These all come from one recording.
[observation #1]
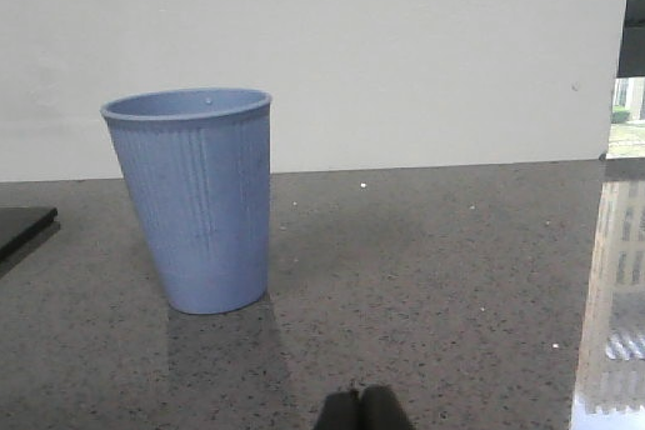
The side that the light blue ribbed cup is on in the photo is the left.
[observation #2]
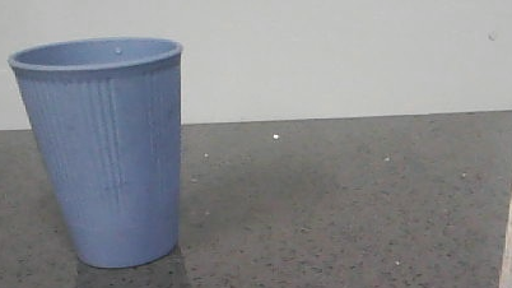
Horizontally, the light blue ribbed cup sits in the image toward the left.
